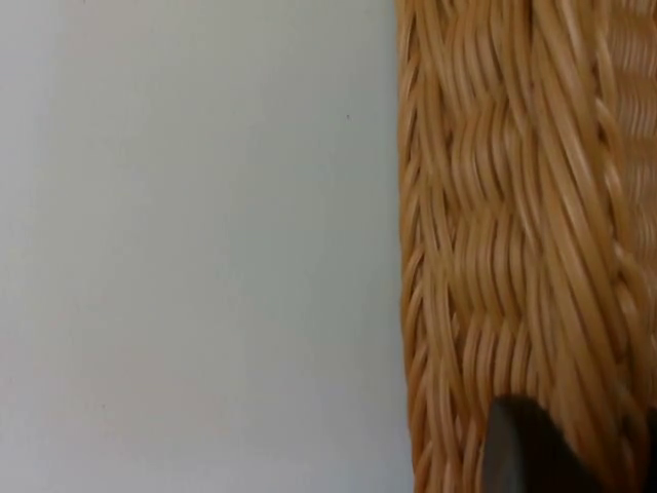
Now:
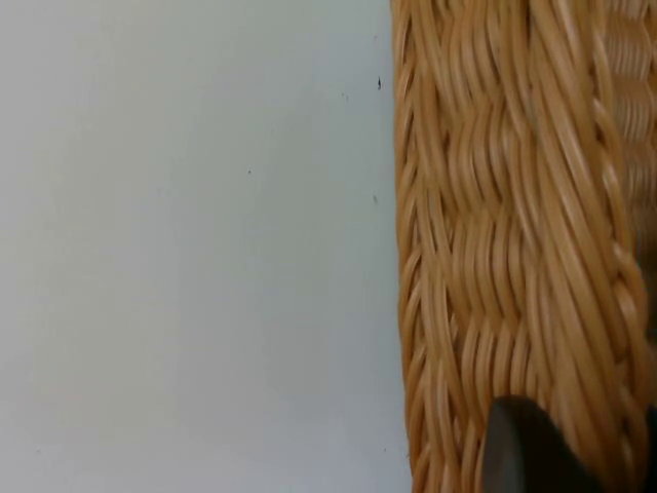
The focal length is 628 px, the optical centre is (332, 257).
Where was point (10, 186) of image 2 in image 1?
[87, 107]
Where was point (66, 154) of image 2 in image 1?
[149, 75]
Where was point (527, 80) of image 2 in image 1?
moved
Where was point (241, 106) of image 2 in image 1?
[340, 37]
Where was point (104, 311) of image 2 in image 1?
[179, 257]
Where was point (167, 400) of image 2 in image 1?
[239, 359]
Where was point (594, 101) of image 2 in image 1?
moved
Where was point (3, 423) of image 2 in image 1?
[66, 372]
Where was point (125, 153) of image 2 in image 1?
[213, 80]
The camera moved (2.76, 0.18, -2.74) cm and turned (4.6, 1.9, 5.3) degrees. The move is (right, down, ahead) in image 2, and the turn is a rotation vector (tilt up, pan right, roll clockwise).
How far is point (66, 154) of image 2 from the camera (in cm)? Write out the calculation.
In image 1: (149, 75)
Lens distortion: small
Corrected for the turn = (149, 75) rotated by (-4.6, -1.9, -5.3) degrees = (116, 145)
Disparity in x = 116 - 66 = 50 px
Pixels from centre = 116 - 332 = -216 px
Depth = (focal length * move right - pixels from centre * move ahead) / disparity = (628 * 2.76 - (-216) * (-2.74)) / 50 = (1733.28 - 591.84) / 50 = 1141.44 / 50 = 22.8 cm
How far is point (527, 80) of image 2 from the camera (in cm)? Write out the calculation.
In image 1: it moved, so can't triangulate
Estimated depth ≈ 11.6 cm
